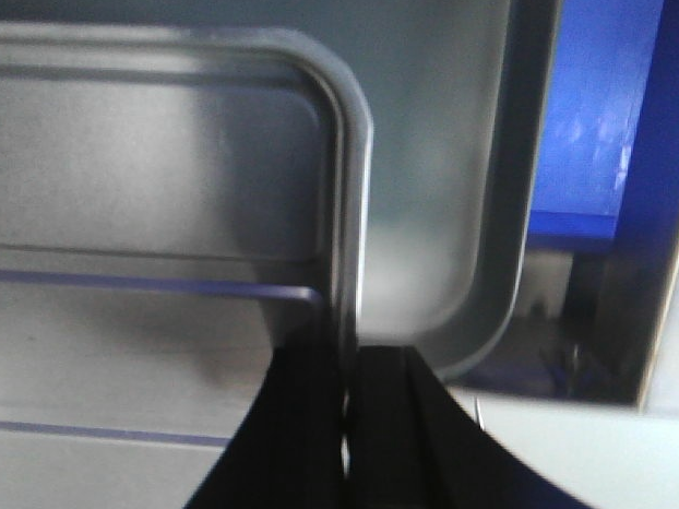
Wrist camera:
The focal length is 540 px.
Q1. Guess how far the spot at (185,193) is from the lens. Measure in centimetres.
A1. 11.0 centimetres

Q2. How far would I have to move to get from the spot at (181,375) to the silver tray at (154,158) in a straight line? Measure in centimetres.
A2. 5.0 centimetres

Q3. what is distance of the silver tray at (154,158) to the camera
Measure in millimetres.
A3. 109 millimetres

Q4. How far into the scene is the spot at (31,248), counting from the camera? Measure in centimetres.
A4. 11.8 centimetres

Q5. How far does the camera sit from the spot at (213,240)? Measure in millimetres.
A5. 113 millimetres

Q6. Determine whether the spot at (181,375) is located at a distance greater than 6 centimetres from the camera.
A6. yes

